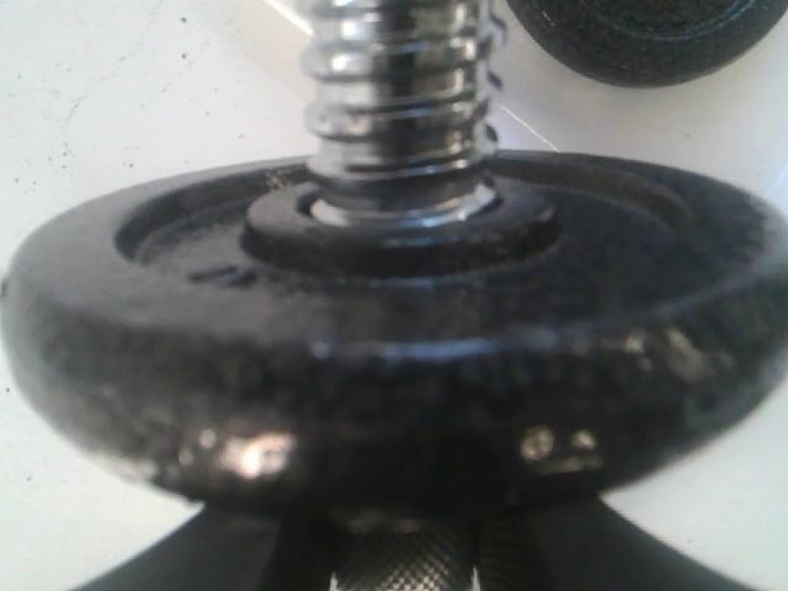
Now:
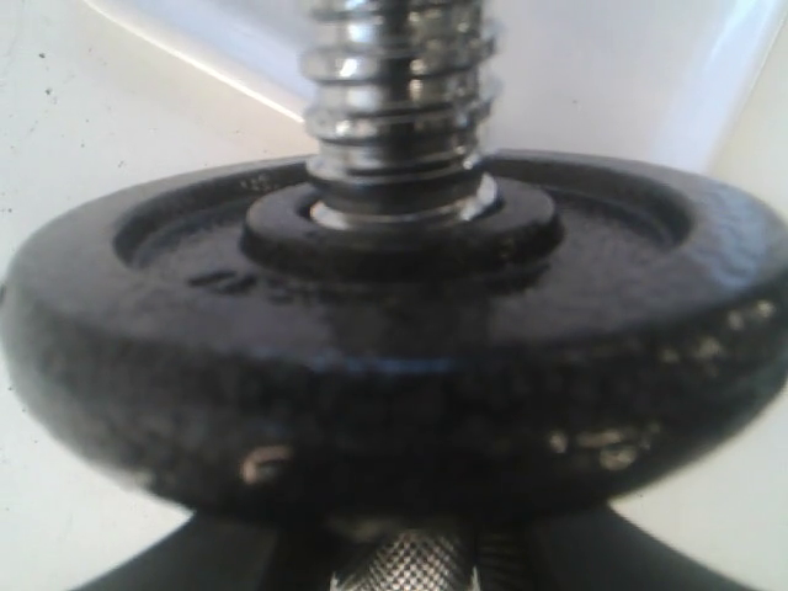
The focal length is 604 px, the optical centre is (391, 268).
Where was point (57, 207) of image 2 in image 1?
[178, 165]
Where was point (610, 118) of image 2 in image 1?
[722, 156]
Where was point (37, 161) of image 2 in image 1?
[167, 118]
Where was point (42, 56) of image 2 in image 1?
[187, 17]
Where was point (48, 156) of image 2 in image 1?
[178, 115]
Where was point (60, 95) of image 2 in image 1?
[198, 58]
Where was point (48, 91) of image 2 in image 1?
[187, 52]
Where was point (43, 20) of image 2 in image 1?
out of view
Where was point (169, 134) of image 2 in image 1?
[293, 110]
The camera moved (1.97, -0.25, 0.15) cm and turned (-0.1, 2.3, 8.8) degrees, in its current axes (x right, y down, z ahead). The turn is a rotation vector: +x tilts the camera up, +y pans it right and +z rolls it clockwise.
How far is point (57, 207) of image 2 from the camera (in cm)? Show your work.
In image 1: (178, 165)
Lens distortion: small
With the camera's turn undone = (178, 165) rotated by (0.1, -2.3, -8.8) degrees = (137, 199)
Shift in x = 137 - 57 = 80 px
Pixels from centre = 137 - 391 = -254 px
Depth = (focal length * move right - pixels from centre * move ahead) / shift = (604 * 1.97 - (-254) * 0.15) / 80 = (1189.88 - (-38.1)) / 80 = 1227.98 / 80 = 15.3 cm
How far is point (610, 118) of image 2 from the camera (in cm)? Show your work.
In image 1: (722, 156)
Lens distortion: small
With the camera's turn undone = (722, 156) rotated by (0.1, -2.3, -8.8) degrees = (671, 111)
Shift in x = 671 - 610 = 61 px
Pixels from centre = 671 - 391 = 280 px
Depth = (focal length * move right - pixels from centre * move ahead) / shift = (604 * 1.97 - 280 * 0.15) / 61 = (1189.88 - 42) / 61 = 1147.88 / 61 = 18.8 cm
